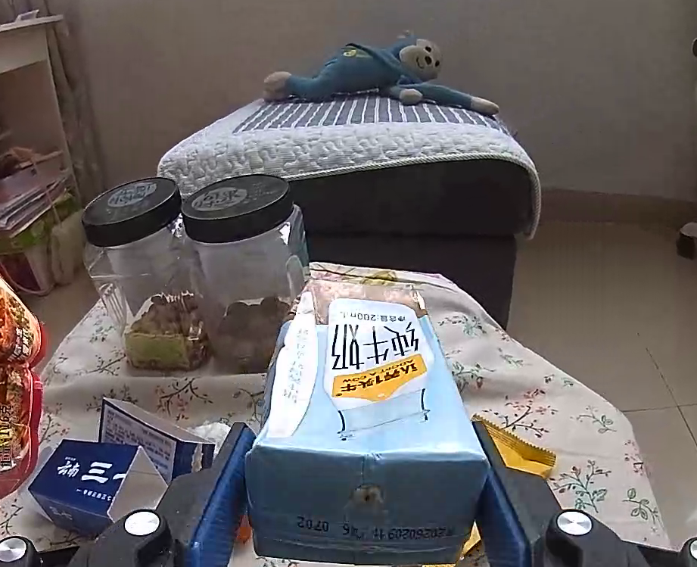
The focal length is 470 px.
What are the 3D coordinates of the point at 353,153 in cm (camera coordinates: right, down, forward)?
(0.6, -17.7, 62.1)

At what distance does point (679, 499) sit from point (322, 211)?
67.6cm

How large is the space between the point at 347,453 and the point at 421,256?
609 mm

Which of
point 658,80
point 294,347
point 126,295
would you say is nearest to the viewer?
point 294,347

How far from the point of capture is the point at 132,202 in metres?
0.37

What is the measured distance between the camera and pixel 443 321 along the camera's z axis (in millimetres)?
456

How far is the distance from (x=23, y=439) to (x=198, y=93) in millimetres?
1226

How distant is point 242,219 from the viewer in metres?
0.34

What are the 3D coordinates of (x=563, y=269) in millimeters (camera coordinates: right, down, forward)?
(509, -39, 1030)

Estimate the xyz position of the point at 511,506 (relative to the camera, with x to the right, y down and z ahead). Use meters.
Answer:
(0.031, 0.042, 0.078)

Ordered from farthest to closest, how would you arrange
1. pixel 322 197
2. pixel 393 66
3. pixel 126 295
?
pixel 393 66 > pixel 322 197 > pixel 126 295

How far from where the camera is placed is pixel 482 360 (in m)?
0.41

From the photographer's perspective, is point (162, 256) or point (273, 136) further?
point (273, 136)

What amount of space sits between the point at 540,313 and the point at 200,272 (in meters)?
0.74

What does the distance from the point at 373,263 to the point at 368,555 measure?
605 mm

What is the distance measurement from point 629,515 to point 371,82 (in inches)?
33.33

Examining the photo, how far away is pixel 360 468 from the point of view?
88 mm

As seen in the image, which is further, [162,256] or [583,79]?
[583,79]

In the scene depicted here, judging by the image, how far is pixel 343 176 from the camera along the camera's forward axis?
62.2cm

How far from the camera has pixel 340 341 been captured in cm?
13.5

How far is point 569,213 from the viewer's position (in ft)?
4.14

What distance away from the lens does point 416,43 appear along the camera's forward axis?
859 millimetres

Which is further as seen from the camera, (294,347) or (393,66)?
(393,66)
